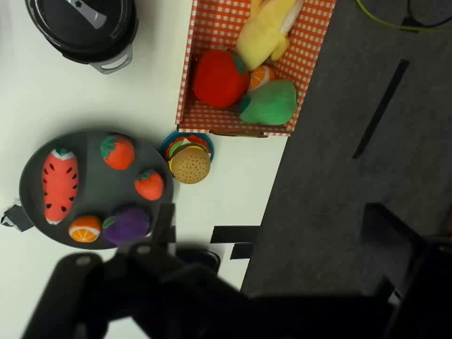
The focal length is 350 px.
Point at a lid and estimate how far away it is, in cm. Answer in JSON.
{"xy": [83, 25], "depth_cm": 39.4}
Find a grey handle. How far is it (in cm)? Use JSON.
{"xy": [126, 53], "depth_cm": 43.3}
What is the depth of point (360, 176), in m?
1.791
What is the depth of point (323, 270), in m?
2.136
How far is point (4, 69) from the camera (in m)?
0.482
